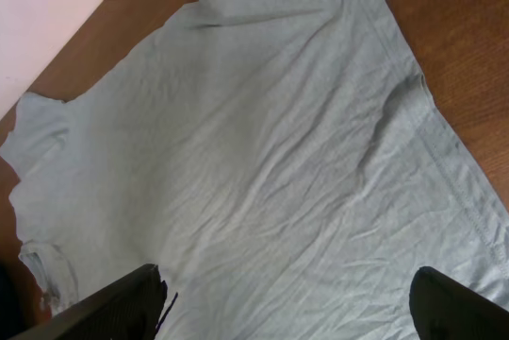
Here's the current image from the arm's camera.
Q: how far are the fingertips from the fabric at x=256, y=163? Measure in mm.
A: Roughly 274 mm.
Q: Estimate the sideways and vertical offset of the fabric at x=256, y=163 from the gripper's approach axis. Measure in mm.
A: Left: 37 mm / down: 74 mm.
